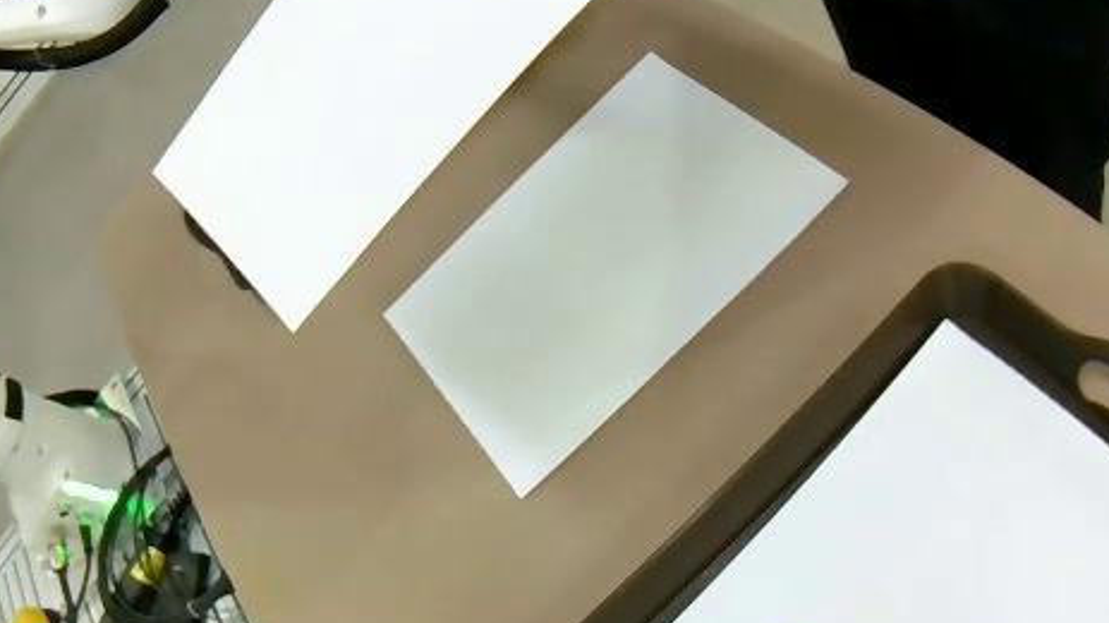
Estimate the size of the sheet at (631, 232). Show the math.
Physical size: about 29.5 cm
Edges: (452, 406), (750, 118)
Apparent size = sqrt((750 - 452)^2 + (406 - 118)^2) = 414 px
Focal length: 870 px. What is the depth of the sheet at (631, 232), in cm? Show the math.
Distance = focal length * physical size / apparent size = 870 * 29.5 / 414 = 62.0 cm
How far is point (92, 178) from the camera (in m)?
3.067
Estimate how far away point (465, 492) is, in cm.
57.7
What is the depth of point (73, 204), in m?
3.069
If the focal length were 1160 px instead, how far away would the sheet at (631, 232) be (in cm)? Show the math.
Distance = focal length * physical size / apparent size = 1160 * 29.5 / 414 = 82.7 cm
